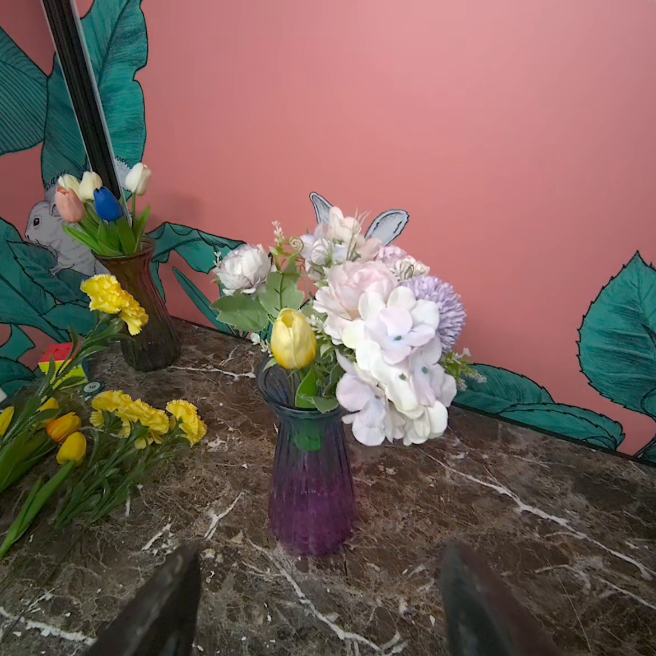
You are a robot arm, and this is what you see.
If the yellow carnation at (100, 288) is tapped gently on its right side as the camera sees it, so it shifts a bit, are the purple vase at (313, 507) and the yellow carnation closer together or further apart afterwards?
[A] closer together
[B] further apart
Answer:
B
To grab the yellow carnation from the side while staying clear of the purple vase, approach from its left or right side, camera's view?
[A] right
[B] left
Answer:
B
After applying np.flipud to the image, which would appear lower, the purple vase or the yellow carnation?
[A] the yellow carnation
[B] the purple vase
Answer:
A
